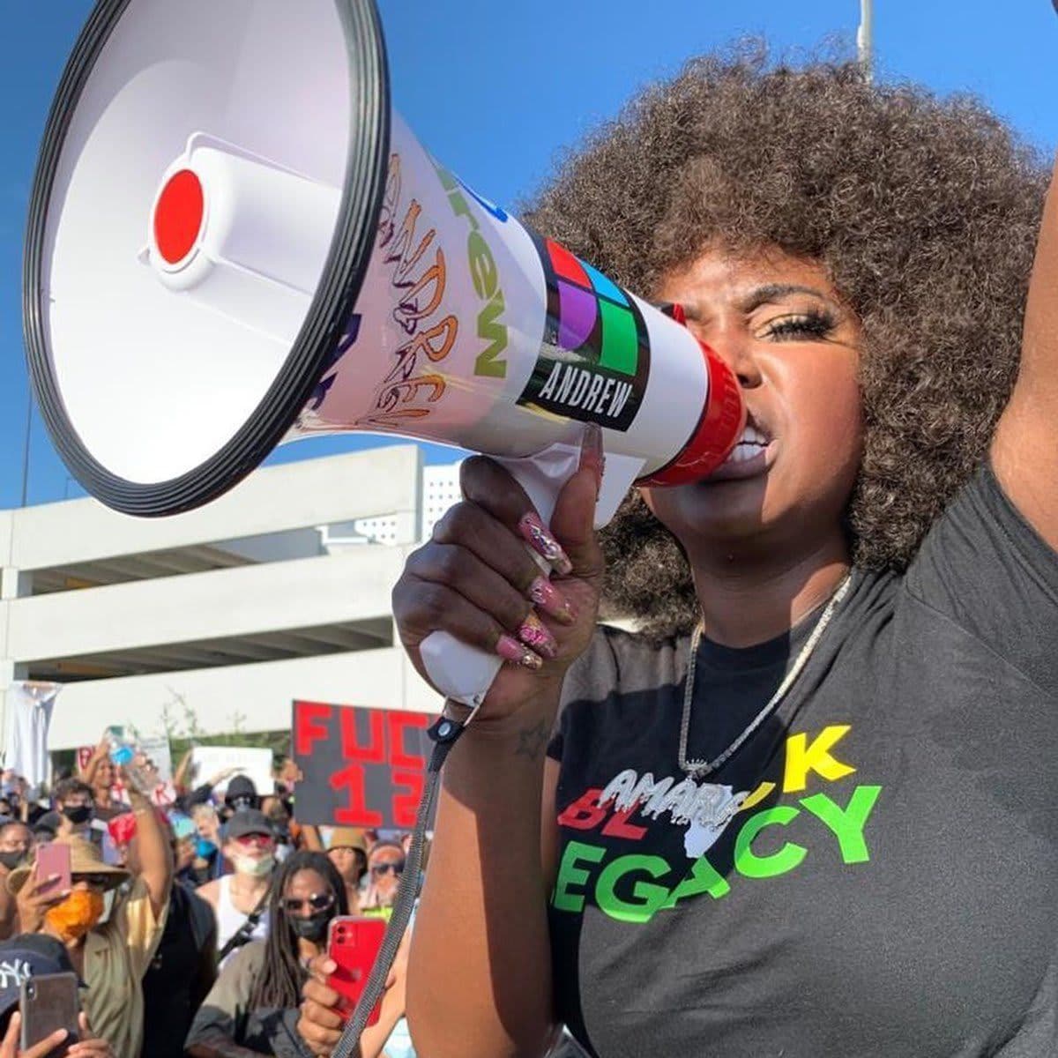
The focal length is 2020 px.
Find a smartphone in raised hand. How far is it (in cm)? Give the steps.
Pixel: (353, 957)
Endpoints: (347, 1017), (355, 915)
Size in pixels = sqrt((355 - 347)^2 + (1017 - 915)^2) = 102 px
Actual size: about 15.2 cm
Depth = focal length * actual size / size in pixels = 2020 * 15.2 / 102 = 301.0 cm
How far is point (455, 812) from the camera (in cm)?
209.9
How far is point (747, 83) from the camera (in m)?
2.503
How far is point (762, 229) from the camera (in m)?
2.276
